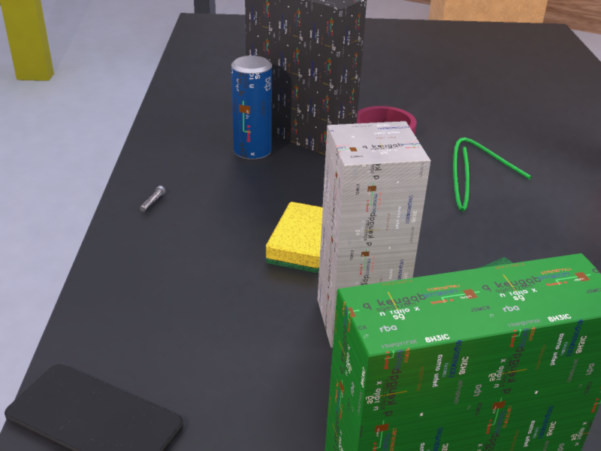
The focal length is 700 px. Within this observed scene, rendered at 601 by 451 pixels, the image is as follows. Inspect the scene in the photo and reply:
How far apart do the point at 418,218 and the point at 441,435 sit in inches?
8.54

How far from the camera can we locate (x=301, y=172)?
95.3 cm

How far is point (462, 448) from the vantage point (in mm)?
454

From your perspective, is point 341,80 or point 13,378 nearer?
point 341,80

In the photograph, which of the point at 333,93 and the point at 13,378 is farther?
the point at 13,378

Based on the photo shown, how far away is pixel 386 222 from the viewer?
0.60 meters

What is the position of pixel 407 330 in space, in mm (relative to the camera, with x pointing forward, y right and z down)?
(399, 61, 59)

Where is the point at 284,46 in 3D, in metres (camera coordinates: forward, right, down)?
(0.949, -0.022, -0.241)

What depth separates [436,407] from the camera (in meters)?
0.42

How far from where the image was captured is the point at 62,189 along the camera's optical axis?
7.590ft

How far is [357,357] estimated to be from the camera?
0.40 metres

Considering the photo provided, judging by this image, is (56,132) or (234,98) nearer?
(234,98)

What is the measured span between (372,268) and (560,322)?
0.24m

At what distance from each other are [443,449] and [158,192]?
0.54 meters

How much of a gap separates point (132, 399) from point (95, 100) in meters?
2.46

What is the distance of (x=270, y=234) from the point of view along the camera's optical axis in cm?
83.3

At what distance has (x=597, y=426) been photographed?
0.61 m
